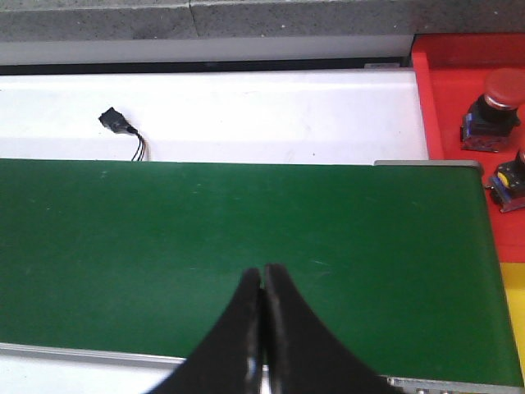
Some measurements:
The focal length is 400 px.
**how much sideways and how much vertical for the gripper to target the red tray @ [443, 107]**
Correction is 7.2 inches right and 0.2 inches up.

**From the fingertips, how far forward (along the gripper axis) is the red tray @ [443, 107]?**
12.0 inches in the pointing direction.

